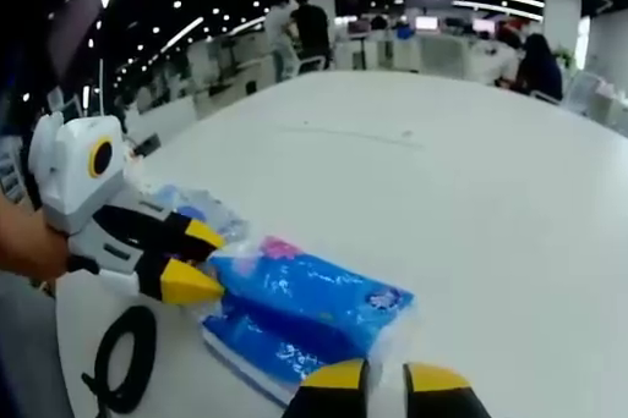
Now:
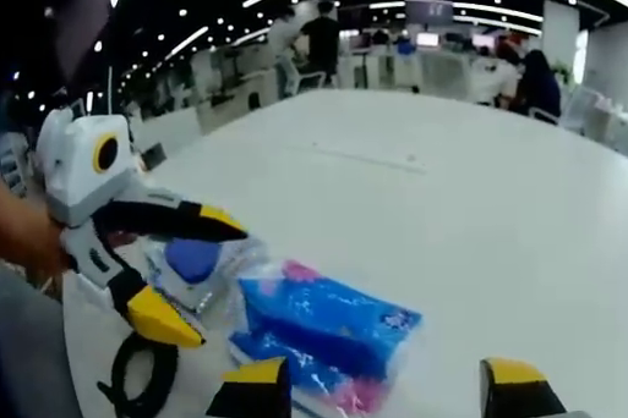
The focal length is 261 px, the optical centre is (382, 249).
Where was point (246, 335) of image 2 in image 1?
[221, 319]
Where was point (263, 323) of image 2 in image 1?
[238, 305]
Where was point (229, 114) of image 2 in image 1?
[226, 101]
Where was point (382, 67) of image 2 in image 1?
[381, 52]
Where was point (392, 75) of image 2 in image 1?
[391, 59]
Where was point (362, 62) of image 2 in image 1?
[361, 47]
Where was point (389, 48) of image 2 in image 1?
[388, 33]
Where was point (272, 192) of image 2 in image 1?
[260, 171]
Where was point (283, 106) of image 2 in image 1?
[277, 90]
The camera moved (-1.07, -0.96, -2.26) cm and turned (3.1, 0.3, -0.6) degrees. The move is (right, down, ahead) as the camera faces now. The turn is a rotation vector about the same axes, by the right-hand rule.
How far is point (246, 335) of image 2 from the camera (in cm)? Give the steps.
In image 1: (221, 319)
Lens distortion: too large to triangulate
Estimated depth: about 17.7 cm
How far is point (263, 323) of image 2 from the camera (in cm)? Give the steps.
In image 1: (238, 305)
Lens distortion: too large to triangulate
Estimated depth: about 17.9 cm
